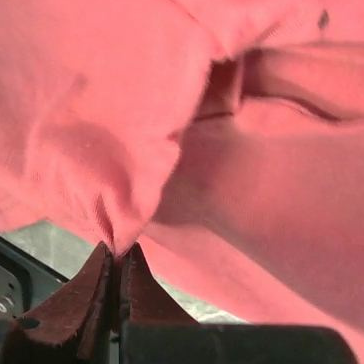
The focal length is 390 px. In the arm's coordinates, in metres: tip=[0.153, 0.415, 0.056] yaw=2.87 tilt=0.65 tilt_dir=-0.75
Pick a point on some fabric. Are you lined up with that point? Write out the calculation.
Fabric: at (56, 114)
Going straight down, the gripper lands at: (160, 213)
Gap right in the picture ≈ -0.048 m
Gap up in the picture ≈ 0.037 m
Picture right, in the arm's axes = (cos(yaw), sin(yaw)) = (cos(2.87), sin(2.87)) = (-0.963, 0.268)
Picture up, in the arm's axes = (-sin(yaw), cos(yaw)) = (-0.268, -0.963)
Move = gap right * picture right + gap up * picture up = -0.048 * (-0.963, 0.268) + 0.037 * (-0.268, -0.963) = (0.036, -0.048) m
New position = tip + move = (0.153, 0.415) + (0.036, -0.048) = (0.189, 0.367) m
Distance to move = sqrt(0.036^2 + (-0.048)^2) = 0.060 m
Lined up (within 0.02 m)? 0.060 >= 0.02, so no
